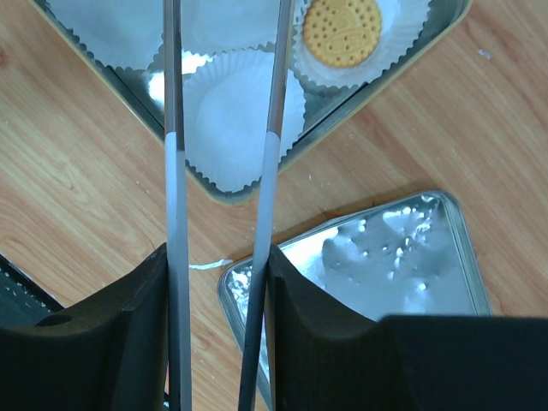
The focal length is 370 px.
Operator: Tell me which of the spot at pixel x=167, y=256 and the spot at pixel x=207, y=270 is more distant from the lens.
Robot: spot at pixel x=207, y=270
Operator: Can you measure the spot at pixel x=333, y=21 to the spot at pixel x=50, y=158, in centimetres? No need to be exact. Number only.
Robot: 21
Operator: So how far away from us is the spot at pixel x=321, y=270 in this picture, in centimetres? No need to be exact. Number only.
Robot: 29
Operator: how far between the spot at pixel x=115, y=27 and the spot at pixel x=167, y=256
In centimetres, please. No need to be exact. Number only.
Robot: 18
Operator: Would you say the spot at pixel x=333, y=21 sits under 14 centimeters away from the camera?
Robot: no
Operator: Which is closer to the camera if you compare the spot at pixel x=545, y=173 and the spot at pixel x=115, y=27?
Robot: spot at pixel x=115, y=27
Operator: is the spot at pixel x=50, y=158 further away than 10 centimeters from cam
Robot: yes
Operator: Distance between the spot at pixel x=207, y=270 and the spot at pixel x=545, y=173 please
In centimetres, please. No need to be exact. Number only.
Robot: 26
